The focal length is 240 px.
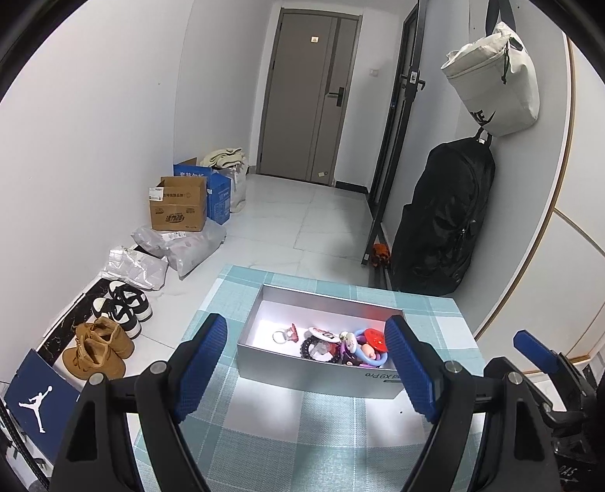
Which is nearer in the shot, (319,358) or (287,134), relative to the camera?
(319,358)

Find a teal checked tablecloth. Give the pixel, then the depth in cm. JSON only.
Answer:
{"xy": [266, 435], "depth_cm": 17.3}

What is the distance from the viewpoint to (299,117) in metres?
2.205

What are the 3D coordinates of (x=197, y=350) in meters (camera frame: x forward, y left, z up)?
(0.078, 0.040, -0.039)

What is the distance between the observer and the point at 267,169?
251.9cm

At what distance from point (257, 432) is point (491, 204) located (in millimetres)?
648

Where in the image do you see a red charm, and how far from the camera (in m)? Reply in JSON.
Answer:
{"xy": [285, 335], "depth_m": 0.290}

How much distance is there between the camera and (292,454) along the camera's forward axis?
15.9 cm

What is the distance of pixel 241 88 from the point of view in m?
1.698

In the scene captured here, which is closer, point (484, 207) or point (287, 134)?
point (484, 207)

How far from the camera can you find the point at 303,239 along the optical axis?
1410 millimetres

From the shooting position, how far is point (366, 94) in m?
1.984

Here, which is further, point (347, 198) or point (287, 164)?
point (287, 164)

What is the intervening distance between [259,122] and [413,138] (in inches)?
66.38

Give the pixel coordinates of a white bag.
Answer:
[496, 81]

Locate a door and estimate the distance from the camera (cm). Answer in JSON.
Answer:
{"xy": [305, 101], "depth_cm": 211.2}

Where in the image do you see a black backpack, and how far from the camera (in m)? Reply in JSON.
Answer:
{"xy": [441, 224], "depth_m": 0.491}

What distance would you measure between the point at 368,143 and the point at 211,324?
2.500 meters

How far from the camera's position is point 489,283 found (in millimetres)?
429

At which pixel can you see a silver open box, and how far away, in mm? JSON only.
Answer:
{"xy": [312, 370], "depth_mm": 203}

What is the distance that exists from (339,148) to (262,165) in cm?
83.8

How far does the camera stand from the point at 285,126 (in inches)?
89.32

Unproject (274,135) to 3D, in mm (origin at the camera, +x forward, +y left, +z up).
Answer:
(2332, 297, 1167)
